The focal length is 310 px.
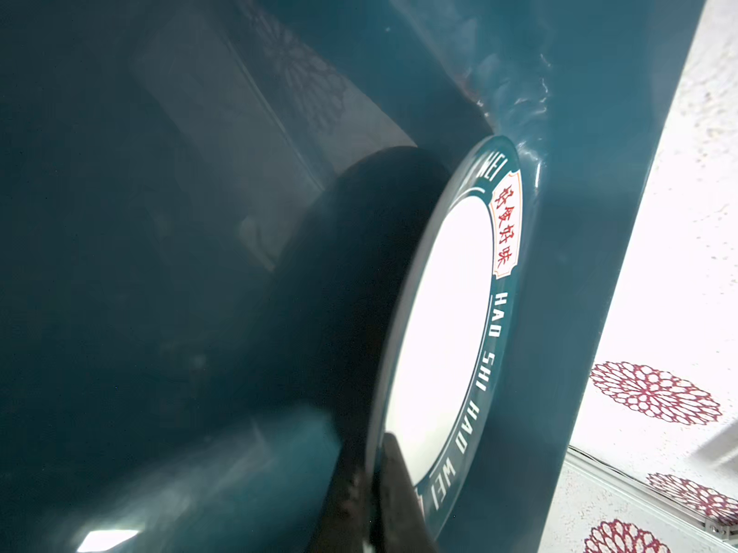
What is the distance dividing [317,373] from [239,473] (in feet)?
0.11

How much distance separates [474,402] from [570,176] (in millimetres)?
156

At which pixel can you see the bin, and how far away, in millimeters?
[576,287], 217 millimeters

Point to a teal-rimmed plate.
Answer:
(436, 311)

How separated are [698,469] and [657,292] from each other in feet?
1.67

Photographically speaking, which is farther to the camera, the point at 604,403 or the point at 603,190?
the point at 604,403

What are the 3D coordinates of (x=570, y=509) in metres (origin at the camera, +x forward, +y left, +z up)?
(0.840, -0.549, -0.593)

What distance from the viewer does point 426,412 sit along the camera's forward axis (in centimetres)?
15.8

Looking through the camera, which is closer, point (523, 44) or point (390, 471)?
point (390, 471)

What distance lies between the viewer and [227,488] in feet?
0.29

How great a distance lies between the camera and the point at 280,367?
0.302ft

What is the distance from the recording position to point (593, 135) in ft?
0.57

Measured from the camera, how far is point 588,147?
0.18 meters

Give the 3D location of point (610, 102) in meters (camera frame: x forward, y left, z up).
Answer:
(0.149, -0.117, 0.079)

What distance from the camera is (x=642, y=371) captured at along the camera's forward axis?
19.95 inches

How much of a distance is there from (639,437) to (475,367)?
0.73 meters

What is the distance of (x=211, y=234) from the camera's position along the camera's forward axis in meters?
0.07

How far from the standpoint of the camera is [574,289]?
0.716 ft

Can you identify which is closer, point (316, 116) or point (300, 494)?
point (316, 116)
